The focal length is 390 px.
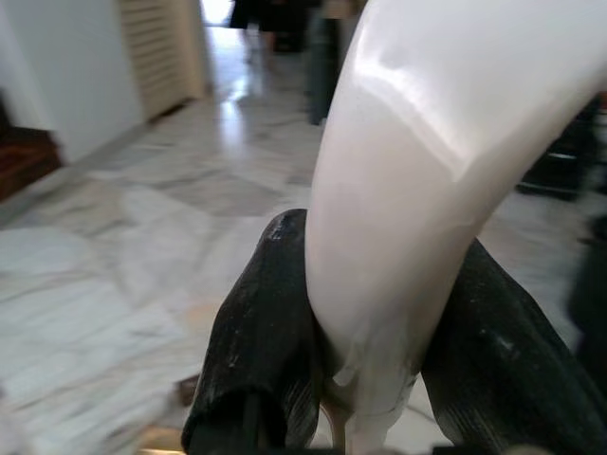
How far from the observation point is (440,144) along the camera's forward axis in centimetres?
6.3

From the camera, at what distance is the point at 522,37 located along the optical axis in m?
0.053

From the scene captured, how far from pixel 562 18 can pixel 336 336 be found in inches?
2.14

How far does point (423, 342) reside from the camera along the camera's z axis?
2.40 inches

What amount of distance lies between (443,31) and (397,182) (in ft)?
0.079

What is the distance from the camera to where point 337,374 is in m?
0.065

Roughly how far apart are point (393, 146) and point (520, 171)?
0.026m

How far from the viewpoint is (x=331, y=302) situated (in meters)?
0.058

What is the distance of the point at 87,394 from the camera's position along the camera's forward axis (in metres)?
0.913

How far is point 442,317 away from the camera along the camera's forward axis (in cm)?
6.1

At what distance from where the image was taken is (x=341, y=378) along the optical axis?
0.066m

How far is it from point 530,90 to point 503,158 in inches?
0.41

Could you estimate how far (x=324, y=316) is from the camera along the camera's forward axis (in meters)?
0.059

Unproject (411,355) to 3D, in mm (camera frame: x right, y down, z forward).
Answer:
(17, 21, 62)

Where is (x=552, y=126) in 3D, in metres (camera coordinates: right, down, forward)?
(0.041, -0.016, 0.062)

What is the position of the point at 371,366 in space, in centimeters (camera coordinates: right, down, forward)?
(1.1, 2.3, 6.3)
